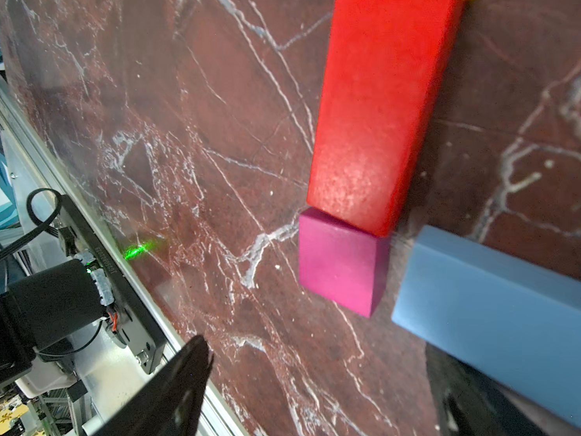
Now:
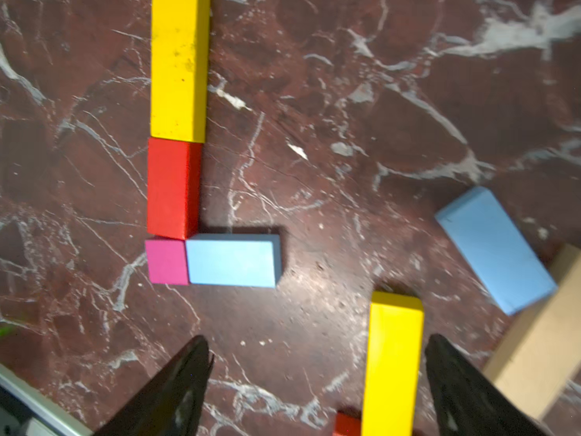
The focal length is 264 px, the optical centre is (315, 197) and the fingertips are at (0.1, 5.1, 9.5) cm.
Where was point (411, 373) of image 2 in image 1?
out of view
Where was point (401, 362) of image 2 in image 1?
out of view
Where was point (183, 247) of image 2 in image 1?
[375, 249]
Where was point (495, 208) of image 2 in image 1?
out of view
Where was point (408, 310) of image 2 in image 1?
out of view
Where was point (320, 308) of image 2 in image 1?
out of view
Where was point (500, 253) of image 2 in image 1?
out of view
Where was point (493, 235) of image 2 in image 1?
out of view
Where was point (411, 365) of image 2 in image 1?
out of view
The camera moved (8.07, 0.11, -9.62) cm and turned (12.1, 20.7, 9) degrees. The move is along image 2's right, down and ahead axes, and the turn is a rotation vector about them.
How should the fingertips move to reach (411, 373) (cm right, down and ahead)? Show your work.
In image 1: out of view, so can't triangulate
Depth by eye ≈ 15.8 cm
Right of the camera ≈ 5.8 cm
Down from the camera ≈ 9.8 cm
From the fingertips = (right, down, depth) - fingertips = (5.8, 9.8, 15.8) - (0.1, 5.1, 9.5) = (5.7, 4.7, 6.3) cm
Between the fingers? no
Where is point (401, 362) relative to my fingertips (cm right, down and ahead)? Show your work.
In image 1: out of view, so can't triangulate
Depth by eye ≈ 15.9 cm
Right of the camera ≈ 5.2 cm
Down from the camera ≈ 9.3 cm
From the fingertips = (right, down, depth) - fingertips = (5.2, 9.3, 15.9) - (0.1, 5.1, 9.5) = (5.1, 4.2, 6.4) cm
Between the fingers? no
